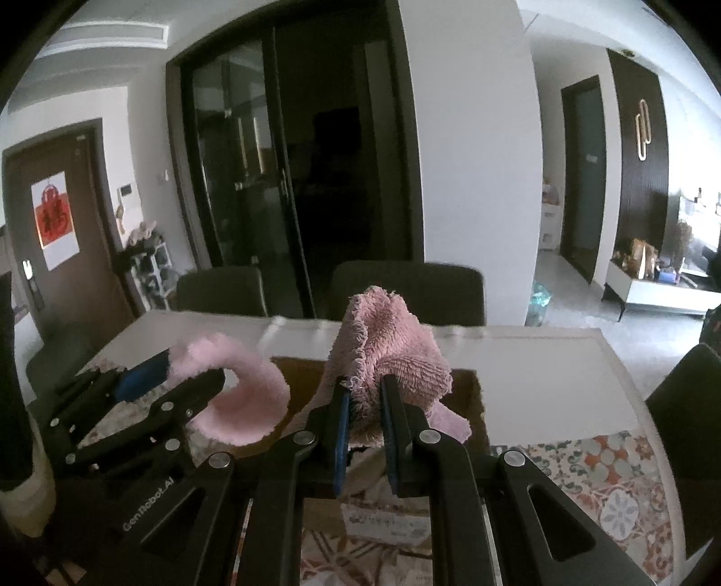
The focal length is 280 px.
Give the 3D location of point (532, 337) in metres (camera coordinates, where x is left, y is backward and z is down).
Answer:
(-0.354, -0.508, 0.058)

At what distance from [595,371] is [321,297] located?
1.615m

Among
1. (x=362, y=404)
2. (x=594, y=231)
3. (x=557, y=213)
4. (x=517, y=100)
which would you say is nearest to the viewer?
(x=362, y=404)

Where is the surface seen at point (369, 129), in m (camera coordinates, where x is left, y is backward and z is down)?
(-0.025, -1.247, -0.959)

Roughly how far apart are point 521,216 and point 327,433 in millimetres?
1389

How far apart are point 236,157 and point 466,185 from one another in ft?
4.406

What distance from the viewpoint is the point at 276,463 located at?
0.066 metres

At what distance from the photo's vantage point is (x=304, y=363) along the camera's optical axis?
29.9 cm

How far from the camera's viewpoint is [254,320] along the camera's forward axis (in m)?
0.688

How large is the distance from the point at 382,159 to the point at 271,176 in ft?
2.129

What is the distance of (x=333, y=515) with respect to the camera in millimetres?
182

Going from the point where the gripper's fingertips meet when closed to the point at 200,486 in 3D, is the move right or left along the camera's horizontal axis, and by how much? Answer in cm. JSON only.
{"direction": "left", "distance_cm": 4.4}

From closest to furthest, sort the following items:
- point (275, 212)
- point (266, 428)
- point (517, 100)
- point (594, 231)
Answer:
point (266, 428) → point (517, 100) → point (275, 212) → point (594, 231)

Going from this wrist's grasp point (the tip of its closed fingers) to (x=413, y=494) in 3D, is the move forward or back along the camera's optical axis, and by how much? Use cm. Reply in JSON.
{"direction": "back", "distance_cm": 6.2}

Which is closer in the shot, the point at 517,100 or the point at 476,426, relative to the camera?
the point at 476,426

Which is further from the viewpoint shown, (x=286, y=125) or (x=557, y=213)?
(x=557, y=213)

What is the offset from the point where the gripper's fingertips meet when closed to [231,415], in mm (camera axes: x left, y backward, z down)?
(91, -33, 34)

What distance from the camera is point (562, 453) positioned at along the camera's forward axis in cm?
27.9

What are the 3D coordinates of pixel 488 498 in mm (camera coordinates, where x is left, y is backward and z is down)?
(-36, -62, 55)

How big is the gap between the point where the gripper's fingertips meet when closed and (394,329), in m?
0.030

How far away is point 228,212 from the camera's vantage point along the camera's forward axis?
161.3 cm

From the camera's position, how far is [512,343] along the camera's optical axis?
0.503 m

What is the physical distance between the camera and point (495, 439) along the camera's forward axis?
333mm

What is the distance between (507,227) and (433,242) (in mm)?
381

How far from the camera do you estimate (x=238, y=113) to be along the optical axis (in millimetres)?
1243

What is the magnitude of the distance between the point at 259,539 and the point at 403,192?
4.919 feet

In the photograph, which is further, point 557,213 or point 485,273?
point 557,213
